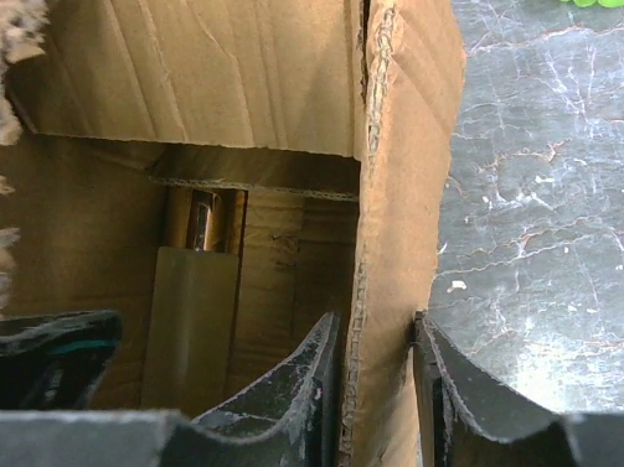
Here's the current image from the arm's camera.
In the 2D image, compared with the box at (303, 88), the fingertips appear lower.
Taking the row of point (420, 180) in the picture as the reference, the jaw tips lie below it.
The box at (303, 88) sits 78 mm from the gripper's fingertips.
